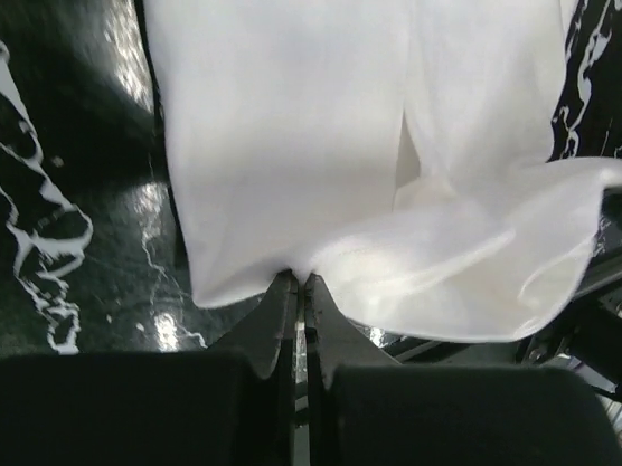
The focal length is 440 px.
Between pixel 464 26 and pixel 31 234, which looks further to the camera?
pixel 464 26

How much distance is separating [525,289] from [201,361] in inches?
9.77

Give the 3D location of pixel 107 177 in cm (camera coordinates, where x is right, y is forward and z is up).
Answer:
(-7.4, 15.8, 2.1)

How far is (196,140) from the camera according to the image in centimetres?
17.1

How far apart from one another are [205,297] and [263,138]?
76 mm

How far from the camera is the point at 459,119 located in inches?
9.30

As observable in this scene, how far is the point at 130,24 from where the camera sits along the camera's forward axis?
0.14 metres

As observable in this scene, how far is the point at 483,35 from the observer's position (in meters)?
0.22

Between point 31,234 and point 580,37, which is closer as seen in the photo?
point 31,234

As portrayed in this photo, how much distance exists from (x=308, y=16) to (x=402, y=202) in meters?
0.10

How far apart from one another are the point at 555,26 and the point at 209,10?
19.6cm

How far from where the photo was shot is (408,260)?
19.9 cm

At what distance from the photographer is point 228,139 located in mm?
177

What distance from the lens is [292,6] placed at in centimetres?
16.5

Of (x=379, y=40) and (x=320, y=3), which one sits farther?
(x=379, y=40)

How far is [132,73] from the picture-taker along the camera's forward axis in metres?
0.15

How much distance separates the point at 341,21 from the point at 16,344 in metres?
0.18

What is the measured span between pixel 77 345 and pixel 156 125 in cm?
10.1

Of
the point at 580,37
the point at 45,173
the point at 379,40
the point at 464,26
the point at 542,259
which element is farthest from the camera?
the point at 580,37

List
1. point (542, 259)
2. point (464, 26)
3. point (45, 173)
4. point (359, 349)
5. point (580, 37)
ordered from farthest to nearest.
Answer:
point (580, 37) > point (542, 259) > point (464, 26) > point (45, 173) > point (359, 349)

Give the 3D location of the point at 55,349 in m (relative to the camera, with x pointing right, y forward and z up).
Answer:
(-0.106, 0.180, -0.048)

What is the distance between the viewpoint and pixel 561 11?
0.795 ft

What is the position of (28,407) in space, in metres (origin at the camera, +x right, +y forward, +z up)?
(-0.020, 0.031, -0.012)
